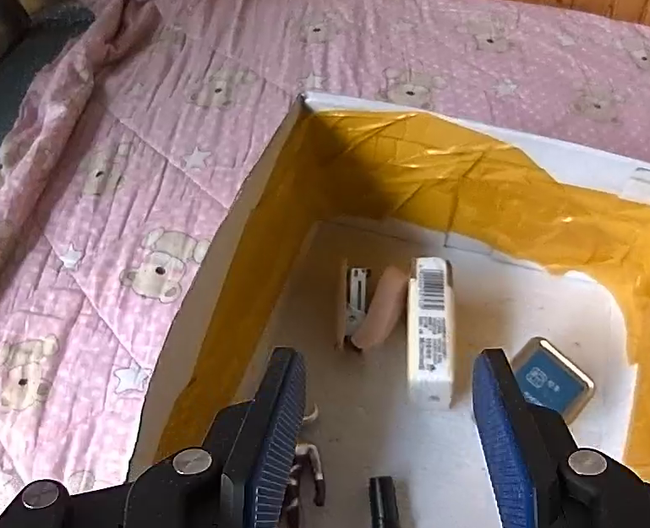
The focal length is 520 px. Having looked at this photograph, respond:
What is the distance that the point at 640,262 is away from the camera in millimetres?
281

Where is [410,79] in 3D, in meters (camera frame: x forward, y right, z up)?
(0.457, 0.077, 0.170)

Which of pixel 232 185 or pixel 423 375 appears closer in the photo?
pixel 423 375

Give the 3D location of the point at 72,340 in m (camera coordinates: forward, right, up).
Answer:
(0.341, -0.182, -0.057)

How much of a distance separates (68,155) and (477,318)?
1.244ft

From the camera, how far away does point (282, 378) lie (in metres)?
0.105

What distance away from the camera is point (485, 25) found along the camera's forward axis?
49.8cm

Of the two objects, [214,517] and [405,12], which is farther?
[405,12]

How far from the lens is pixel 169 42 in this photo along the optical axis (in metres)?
0.506

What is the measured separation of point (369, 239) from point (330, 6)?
312 mm

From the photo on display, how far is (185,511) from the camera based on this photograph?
0.069 m

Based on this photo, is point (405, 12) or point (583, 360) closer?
point (583, 360)

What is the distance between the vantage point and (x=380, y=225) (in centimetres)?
35.6

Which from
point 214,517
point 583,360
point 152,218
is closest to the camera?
point 214,517

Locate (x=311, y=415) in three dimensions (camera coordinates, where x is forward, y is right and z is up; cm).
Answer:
(30.0, -0.9, -8.9)

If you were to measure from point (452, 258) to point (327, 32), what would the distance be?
28.8 centimetres

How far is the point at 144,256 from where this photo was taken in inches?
14.75

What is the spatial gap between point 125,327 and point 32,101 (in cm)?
29.7

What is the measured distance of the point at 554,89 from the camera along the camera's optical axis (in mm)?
441

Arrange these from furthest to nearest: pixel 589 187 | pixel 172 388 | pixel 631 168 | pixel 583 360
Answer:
pixel 583 360 → pixel 589 187 → pixel 631 168 → pixel 172 388

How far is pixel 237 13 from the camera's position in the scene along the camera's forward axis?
20.61 inches

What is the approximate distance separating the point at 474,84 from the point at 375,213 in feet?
0.646
